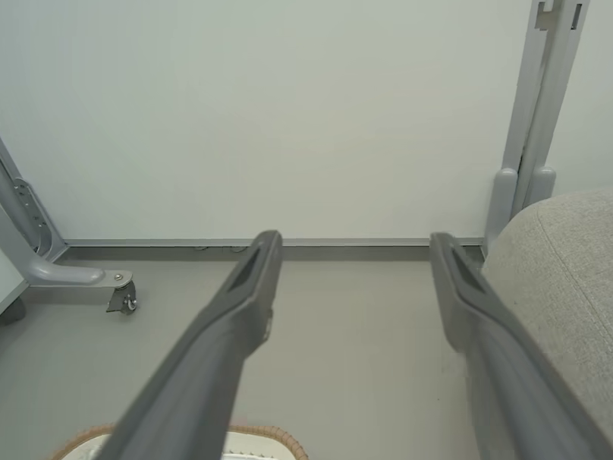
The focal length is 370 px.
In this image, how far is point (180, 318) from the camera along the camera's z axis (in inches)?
30.18

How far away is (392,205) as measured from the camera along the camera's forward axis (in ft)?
2.34

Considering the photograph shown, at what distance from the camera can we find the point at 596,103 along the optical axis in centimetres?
54.3

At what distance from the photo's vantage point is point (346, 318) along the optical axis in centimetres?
70.6

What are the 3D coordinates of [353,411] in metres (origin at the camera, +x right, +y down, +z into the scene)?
(0.072, 0.271, 0.565)

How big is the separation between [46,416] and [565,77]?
3.241ft

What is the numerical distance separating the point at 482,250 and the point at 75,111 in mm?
812

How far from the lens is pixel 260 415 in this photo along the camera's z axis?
58.3 centimetres

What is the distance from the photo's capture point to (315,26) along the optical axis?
550mm

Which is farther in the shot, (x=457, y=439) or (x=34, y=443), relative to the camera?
(x=34, y=443)

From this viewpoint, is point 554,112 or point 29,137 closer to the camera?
point 554,112

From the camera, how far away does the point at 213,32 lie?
57.8 centimetres

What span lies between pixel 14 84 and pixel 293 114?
0.50 metres

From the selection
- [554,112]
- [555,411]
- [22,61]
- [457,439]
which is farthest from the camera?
[22,61]

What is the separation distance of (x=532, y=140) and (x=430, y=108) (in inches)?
7.41

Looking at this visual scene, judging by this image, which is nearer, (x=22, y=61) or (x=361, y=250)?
(x=22, y=61)

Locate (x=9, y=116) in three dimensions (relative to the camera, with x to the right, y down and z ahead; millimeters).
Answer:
(-552, -212, 722)

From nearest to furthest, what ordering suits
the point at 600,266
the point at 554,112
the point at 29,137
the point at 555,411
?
the point at 555,411 → the point at 600,266 → the point at 554,112 → the point at 29,137

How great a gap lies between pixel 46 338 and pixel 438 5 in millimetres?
919

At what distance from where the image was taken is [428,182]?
2.202ft

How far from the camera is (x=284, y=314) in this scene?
734mm

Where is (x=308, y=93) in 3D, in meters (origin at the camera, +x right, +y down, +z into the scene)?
(0.004, -0.227, 0.612)

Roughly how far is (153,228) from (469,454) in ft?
2.34
